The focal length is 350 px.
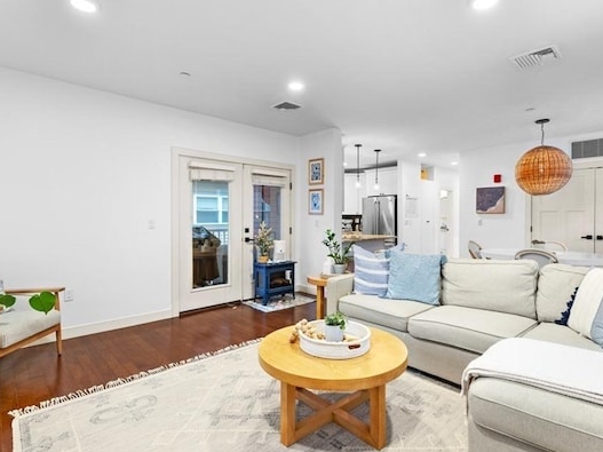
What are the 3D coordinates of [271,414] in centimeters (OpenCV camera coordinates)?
(-18, 116, 216)

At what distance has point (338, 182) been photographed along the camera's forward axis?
523cm

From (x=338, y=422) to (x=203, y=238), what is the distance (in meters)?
3.32

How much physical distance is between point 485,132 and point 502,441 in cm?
488

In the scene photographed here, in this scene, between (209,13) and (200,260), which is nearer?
(209,13)

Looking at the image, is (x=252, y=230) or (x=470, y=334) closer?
(x=470, y=334)

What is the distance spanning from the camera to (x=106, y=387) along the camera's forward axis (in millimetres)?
2568

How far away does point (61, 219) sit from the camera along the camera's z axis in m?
3.59

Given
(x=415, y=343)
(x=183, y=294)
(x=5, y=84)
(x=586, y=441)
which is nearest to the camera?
(x=586, y=441)

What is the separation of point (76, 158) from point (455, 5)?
144 inches

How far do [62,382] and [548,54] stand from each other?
4589 mm

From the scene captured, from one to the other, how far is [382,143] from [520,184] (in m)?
2.51

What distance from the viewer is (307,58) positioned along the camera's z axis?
2989 millimetres

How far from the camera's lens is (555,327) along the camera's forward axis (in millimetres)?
2284

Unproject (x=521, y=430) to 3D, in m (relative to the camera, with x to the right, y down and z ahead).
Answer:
(0.93, 0.87, 1.45)

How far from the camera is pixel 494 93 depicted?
3698 millimetres

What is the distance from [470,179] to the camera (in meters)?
6.73

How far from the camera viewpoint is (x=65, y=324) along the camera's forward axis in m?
3.62

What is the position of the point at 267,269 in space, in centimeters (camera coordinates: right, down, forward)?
(-47, 60, 491)

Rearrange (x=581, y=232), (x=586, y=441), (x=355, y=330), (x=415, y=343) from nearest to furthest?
(x=586, y=441), (x=355, y=330), (x=415, y=343), (x=581, y=232)

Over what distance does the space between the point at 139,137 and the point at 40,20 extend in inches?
65.0

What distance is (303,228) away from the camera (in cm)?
567

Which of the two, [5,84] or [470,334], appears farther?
[5,84]
